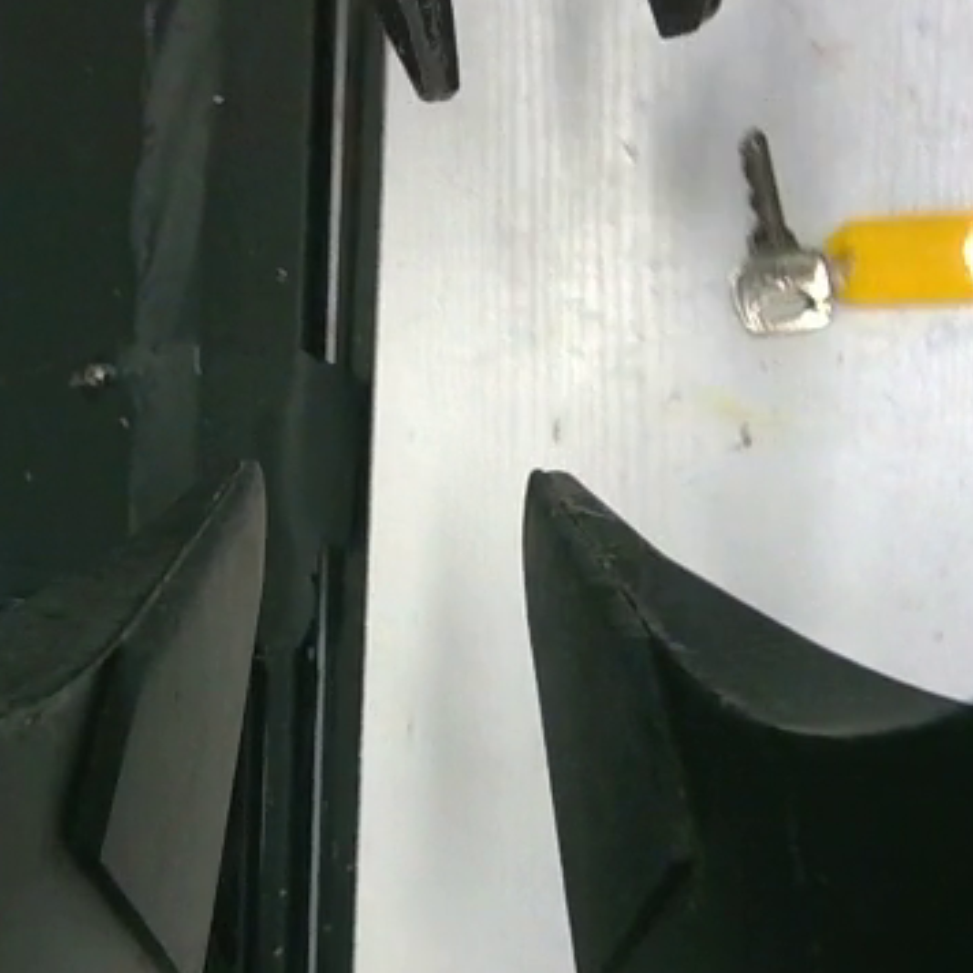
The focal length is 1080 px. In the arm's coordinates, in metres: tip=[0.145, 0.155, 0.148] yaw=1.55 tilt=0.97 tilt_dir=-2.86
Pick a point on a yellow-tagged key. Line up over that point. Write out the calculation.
Yellow-tagged key: pixel (919, 255)
Spot straight below the gripper: (629, 452)
Gap right in the picture ≈ 0.073 m
Gap up in the picture ≈ 0.050 m
Picture right, in the arm's axes = (cos(yaw), sin(yaw)) = (cos(1.55), sin(1.55)) = (0.021, 1.000)
Picture up, in the arm's axes = (-sin(yaw), cos(yaw)) = (-1.000, 0.021)
Move = gap right × picture right + gap up × picture up = 0.073 × (0.021, 1.000) + 0.050 × (-1.000, 0.021) = (-0.048, 0.074) m
New position = tip + move = (0.145, 0.155) + (-0.048, 0.074) = (0.097, 0.229) m
Length of the move = √((-0.048)² + 0.074²) = 0.088 m
Lined up already (within 0.02 m)? 0.088 ≥ 0.02, so no
